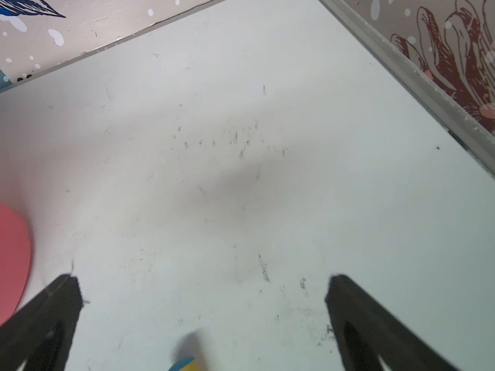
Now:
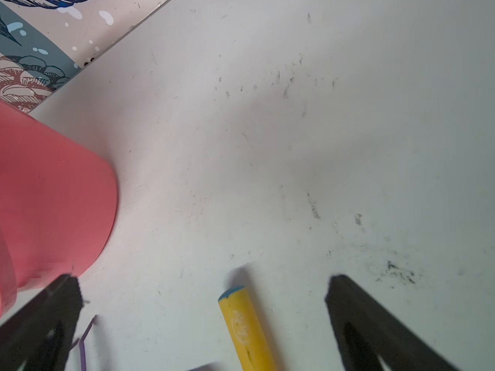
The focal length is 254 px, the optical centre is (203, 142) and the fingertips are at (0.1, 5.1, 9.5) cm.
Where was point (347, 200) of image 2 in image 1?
[293, 264]
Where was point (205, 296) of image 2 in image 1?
[148, 370]
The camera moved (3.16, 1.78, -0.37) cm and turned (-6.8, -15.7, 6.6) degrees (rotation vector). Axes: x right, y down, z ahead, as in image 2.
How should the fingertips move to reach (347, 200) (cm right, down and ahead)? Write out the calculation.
Same point in image 1: (293, 264)
Lens distortion: small
With the camera's turn undone = (293, 264) rotated by (6.8, 15.7, -6.6) degrees = (389, 228)
Parallax in x = 389 - 347 = 42 px
Pixels from centre = 389 - 203 = 186 px
Depth = (focal length * move right - pixels from centre * move ahead) / parallax = (254 * 3.16 - 186 * (-0.37)) / 42 = (802.64 - (-68.82)) / 42 = 871.46 / 42 = 20.7 cm
Right of the camera ≈ 11.6 cm
Down from the camera ≈ 4.5 cm
Offset = (right, down, depth) - fingertips = (11.6, 4.5, 20.7) - (0.1, 5.1, 9.5) = (11.5, -0.6, 11.2) cm
Between the fingers? no
